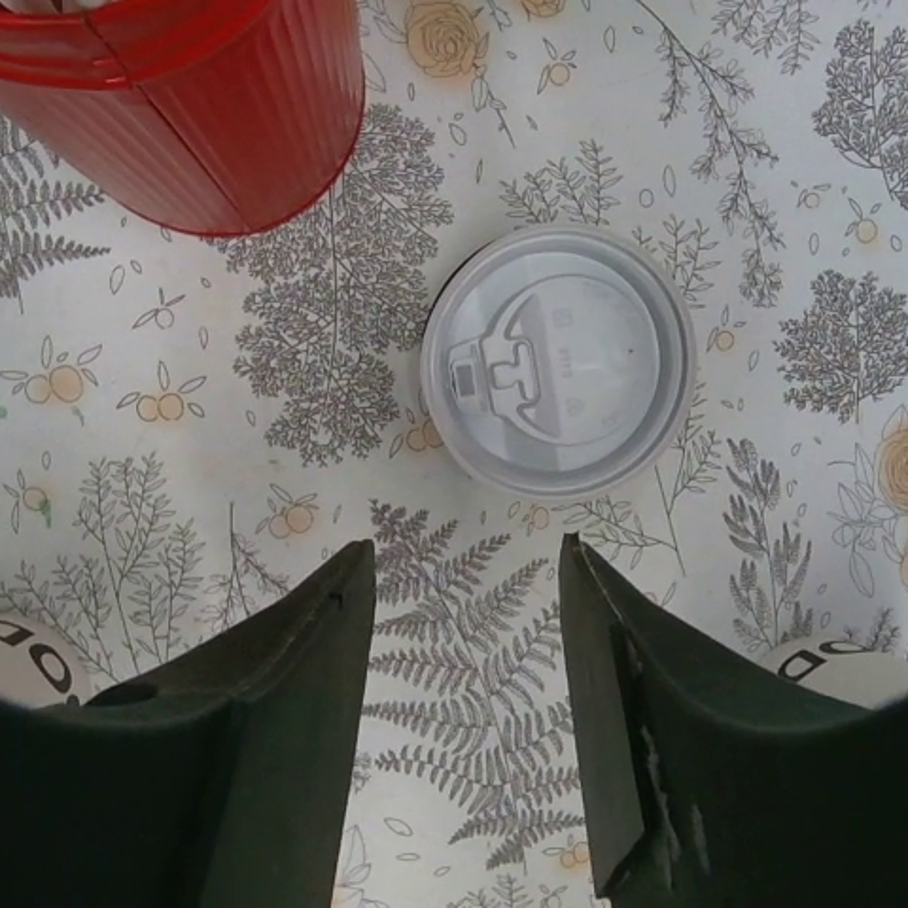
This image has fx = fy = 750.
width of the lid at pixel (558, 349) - 9.3 cm.
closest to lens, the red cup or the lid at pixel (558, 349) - The red cup.
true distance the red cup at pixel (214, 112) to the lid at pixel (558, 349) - 13.5 cm.
